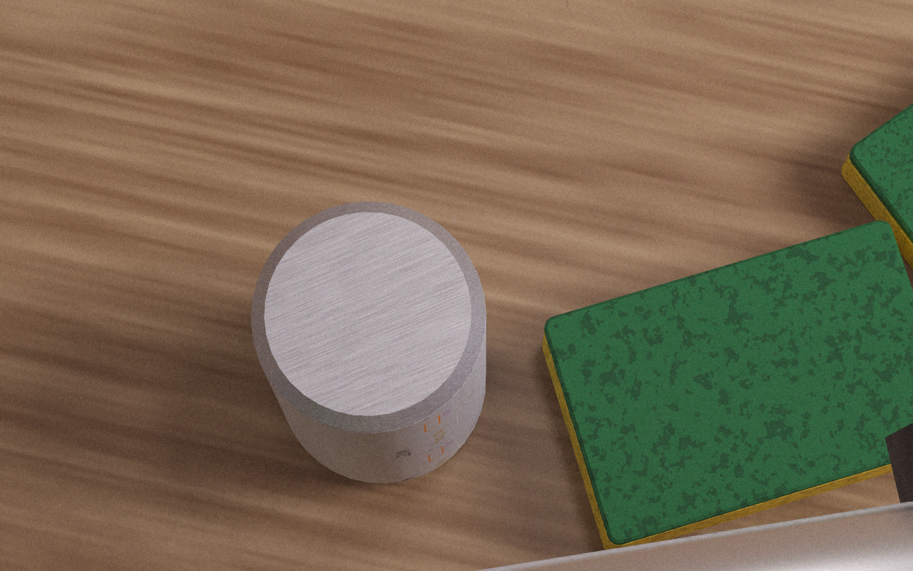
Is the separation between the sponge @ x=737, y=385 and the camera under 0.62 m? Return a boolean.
False
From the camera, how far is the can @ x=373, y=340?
0.788 m
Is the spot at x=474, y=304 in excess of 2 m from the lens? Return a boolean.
False
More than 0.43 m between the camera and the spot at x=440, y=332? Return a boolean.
True
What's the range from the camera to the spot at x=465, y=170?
0.922 m
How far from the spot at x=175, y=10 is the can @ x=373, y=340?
0.194 m
